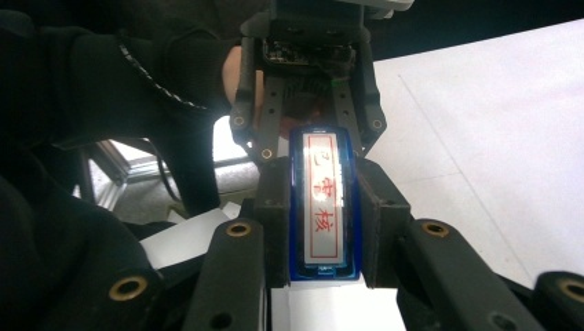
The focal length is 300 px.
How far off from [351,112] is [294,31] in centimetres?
5.0

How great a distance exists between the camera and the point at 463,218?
267 millimetres

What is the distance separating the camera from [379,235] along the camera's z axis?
0.076 m

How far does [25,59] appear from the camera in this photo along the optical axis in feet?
0.840

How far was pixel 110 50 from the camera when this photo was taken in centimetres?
28.2

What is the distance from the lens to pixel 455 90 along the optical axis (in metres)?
0.390

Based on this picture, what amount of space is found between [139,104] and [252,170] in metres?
1.065

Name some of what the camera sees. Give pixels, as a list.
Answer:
- stamp [324, 200]

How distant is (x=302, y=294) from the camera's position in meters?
0.248

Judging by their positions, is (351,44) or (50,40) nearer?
(351,44)

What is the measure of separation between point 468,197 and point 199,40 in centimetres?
28.4

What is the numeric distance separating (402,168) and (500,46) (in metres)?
0.286

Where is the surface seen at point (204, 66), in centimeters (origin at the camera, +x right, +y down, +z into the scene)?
(-7.3, -8.4, 25.2)

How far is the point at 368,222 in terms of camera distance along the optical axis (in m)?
0.080

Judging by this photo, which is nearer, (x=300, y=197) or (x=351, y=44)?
(x=300, y=197)

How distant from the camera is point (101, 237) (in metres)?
0.299

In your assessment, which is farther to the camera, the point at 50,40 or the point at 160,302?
the point at 50,40

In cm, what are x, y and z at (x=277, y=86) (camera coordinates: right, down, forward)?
(-0.7, -4.3, 16.1)
